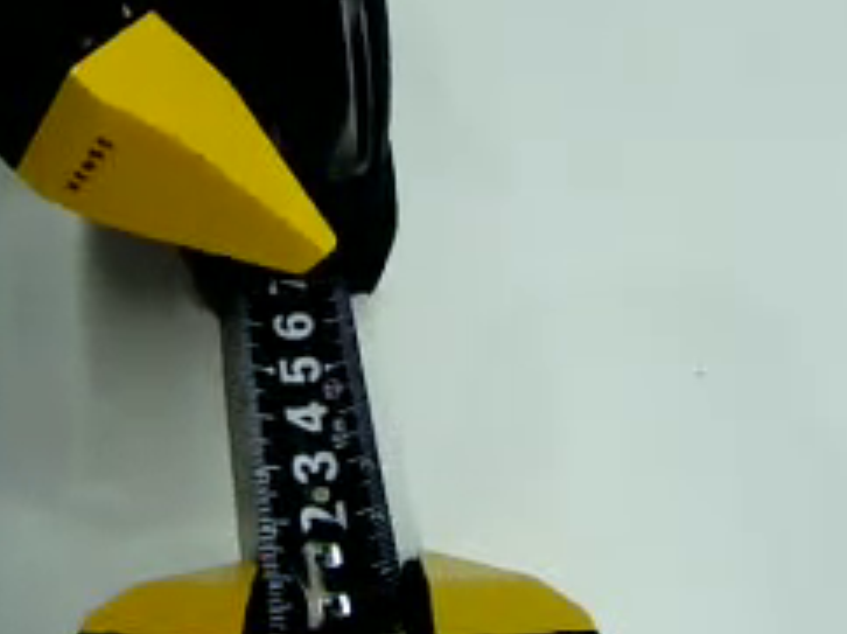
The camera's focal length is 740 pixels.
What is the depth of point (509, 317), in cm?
15.5
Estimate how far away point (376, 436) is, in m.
0.141
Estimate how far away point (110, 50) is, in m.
0.102
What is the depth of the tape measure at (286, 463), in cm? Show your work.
True size ≈ 2.5 cm
Endpoints: (236, 472), (377, 447)
Apparent size = sqrt((377 - 236)^2 + (472 - 447)^2) = 143 px
Depth = focal length * true size / apparent size = 740 * 2.5 / 143 = 12.9 cm
